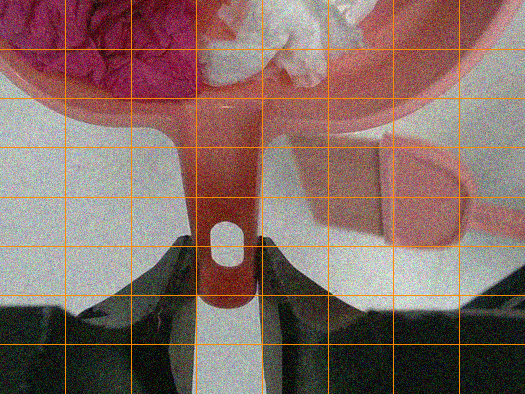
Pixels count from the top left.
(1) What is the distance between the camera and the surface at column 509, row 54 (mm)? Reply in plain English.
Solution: The image puts the surface at column 509, row 54 at a depth of 376 mm.
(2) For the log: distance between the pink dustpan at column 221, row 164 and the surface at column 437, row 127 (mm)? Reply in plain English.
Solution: The surface at column 437, row 127 lies at a distance from the pink dustpan at column 221, row 164 of about 345 mm.
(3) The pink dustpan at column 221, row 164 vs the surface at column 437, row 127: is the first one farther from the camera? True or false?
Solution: false
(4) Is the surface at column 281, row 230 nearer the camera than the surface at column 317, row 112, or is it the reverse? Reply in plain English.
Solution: Comparing the surface at column 281, row 230 with the surface at column 317, row 112, the nearer to the camera is the surface at column 317, row 112.
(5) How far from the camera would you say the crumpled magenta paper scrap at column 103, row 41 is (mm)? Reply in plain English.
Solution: The crumpled magenta paper scrap at column 103, row 41 appears at a camera distance of 93 mm.
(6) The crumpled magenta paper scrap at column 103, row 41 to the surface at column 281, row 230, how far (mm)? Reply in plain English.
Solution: A straight line from the crumpled magenta paper scrap at column 103, row 41 to the surface at column 281, row 230 would be 337 mm long.
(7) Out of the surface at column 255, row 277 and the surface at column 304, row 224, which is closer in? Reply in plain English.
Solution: In this photo, of the surface at column 255, row 277 and the surface at column 304, row 224, the one closer to the camera is the surface at column 255, row 277.
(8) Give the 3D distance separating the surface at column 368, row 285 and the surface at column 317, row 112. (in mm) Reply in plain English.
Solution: Going straight from the surface at column 368, row 285 to the surface at column 317, row 112 covers 346 mm.
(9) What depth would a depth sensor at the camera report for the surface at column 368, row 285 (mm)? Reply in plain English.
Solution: The distance between the lens and the surface at column 368, row 285 is 408 mm.
